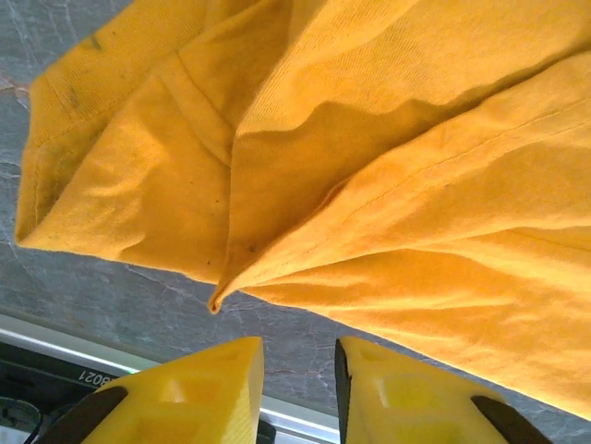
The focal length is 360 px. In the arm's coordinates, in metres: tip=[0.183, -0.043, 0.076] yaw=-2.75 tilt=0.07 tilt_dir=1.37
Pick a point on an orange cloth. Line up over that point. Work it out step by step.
Orange cloth: pixel (372, 166)
Going straight down, the gripper lands at: (300, 256)
Gap right in the picture ≈ 0.025 m
Gap up in the picture ≈ 0.033 m
Picture right, in the arm's axes = (cos(yaw), sin(yaw)) = (cos(-2.75), sin(-2.75)) = (-0.924, -0.382)
Picture up, in the arm's axes = (-sin(yaw), cos(yaw)) = (0.382, -0.924)
Move = gap right × picture right + gap up × picture up = 0.025 × (-0.924, -0.382) + 0.033 × (0.382, -0.924) = (-0.010, -0.040) m
Target = tip + move = (0.183, -0.043) + (-0.010, -0.040) = (0.173, -0.083) m
Distance to move = √((-0.010)² + (-0.040)²) = 0.041 m
Lined up before moving (within 0.02 m)? 0.041 ≥ 0.02, so no
